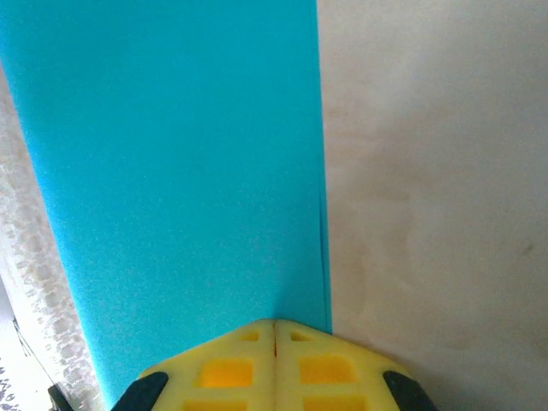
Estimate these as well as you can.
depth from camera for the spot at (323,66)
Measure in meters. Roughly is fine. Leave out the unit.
0.06

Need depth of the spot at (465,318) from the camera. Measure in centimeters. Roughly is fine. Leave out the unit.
6

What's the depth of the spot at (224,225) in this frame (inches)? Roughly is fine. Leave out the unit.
4

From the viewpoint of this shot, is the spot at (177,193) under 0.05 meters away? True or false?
False.

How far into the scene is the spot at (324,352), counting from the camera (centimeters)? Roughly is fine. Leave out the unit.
7

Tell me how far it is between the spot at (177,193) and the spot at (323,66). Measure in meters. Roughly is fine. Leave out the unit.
0.06

